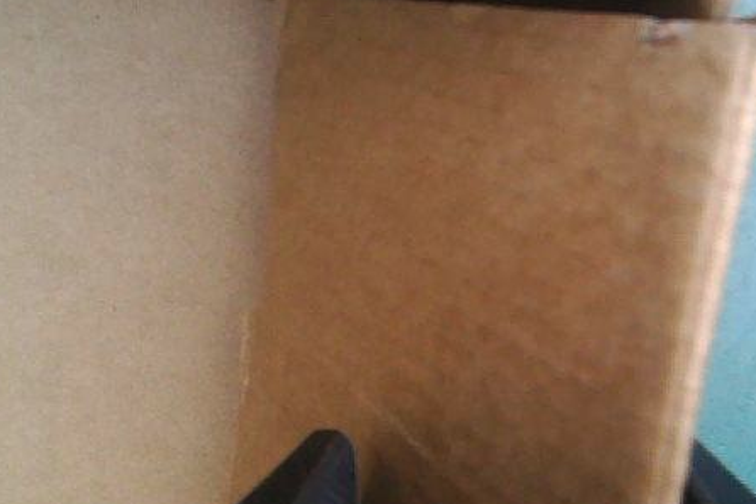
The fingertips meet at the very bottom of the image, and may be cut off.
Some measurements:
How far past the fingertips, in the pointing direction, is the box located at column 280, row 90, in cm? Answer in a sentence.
The box located at column 280, row 90 lies ahead of the gripper tips, along the gripper axis, by 6.3 cm.
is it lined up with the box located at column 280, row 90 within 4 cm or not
no
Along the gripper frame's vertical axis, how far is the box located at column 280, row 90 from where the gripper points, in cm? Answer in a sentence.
For the arm to point straight at the box located at column 280, row 90, its up/down shift in gripper coordinates is 4.9 cm up.
